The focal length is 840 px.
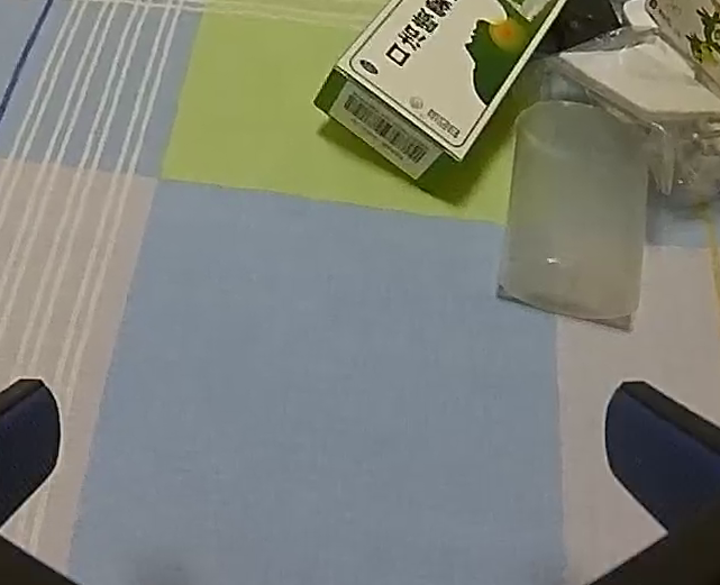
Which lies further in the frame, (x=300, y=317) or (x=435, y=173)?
(x=435, y=173)

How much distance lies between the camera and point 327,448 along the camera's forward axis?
25.8cm

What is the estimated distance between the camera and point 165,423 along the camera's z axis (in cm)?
25.6

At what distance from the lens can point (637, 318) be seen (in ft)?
0.964

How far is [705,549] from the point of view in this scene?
7.4cm

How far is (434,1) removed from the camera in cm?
30.1

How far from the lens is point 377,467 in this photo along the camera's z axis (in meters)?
0.257

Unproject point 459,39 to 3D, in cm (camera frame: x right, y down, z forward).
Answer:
(3.8, -9.3, 29.9)

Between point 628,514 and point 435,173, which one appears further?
point 435,173

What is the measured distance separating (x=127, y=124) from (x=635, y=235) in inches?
7.88

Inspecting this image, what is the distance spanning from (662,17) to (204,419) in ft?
0.872

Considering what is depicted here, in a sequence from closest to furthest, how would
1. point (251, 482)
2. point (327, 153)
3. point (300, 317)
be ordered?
1. point (251, 482)
2. point (300, 317)
3. point (327, 153)

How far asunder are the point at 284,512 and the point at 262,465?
17 mm

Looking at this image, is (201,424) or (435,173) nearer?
(201,424)

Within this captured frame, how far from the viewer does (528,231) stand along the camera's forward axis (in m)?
0.304

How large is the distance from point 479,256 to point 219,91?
0.123 meters

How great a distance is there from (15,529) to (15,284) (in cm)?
8.7

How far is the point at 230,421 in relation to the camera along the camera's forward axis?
0.259 meters

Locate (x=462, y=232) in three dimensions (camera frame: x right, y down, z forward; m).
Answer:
(0.037, -0.021, 0.305)

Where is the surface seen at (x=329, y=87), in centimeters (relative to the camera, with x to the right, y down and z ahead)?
(-1.1, -7.3, 29.2)

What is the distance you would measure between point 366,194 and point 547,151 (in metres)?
0.069

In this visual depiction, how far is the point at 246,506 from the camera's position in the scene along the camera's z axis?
0.246 metres

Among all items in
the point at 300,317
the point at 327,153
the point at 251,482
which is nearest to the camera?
the point at 251,482
